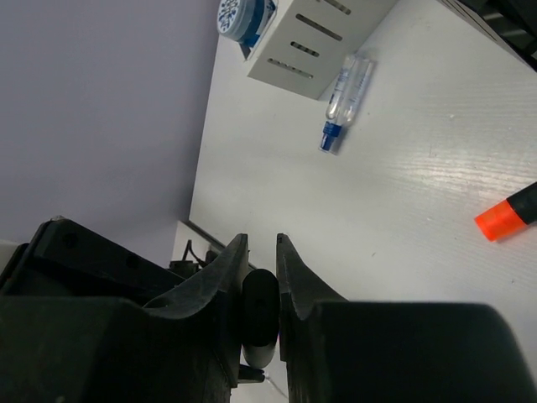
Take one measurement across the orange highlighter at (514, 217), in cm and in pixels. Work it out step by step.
Physical span ≈ 2.7 cm
Opposite edges: (505, 200), (521, 228)
Apparent span = sqrt((521 - 505)^2 + (228 - 200)^2) = 32 px
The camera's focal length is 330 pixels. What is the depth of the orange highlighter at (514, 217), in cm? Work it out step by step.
Distance = focal length * physical span / apparent span = 330 * 2.7 / 32 = 27.8 cm
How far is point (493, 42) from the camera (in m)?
0.311
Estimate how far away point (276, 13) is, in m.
0.378
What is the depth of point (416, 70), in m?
0.373
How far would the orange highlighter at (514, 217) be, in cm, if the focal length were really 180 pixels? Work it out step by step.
Distance = focal length * physical span / apparent span = 180 * 2.7 / 32 = 15.2 cm
